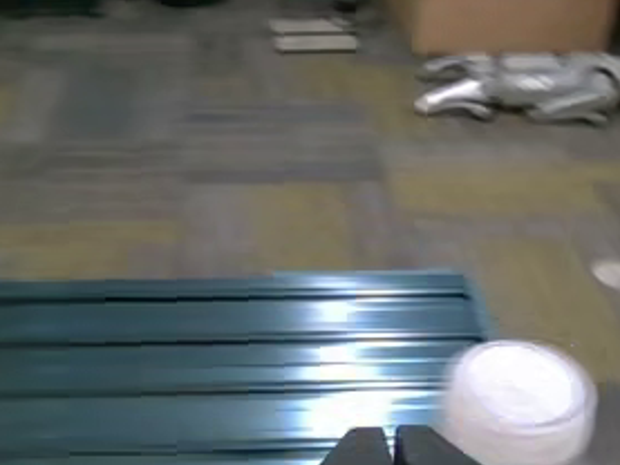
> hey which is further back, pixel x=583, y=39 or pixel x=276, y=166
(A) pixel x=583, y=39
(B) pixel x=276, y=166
(A)
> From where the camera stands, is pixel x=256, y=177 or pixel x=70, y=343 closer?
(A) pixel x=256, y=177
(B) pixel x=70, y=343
(B)
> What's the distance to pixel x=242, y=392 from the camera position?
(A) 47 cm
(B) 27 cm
(A)
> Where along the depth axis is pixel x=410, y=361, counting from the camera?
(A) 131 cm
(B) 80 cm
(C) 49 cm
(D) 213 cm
(C)
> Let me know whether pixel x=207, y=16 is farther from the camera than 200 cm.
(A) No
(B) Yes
(B)
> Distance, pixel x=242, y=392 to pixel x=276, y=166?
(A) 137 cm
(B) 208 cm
(B)
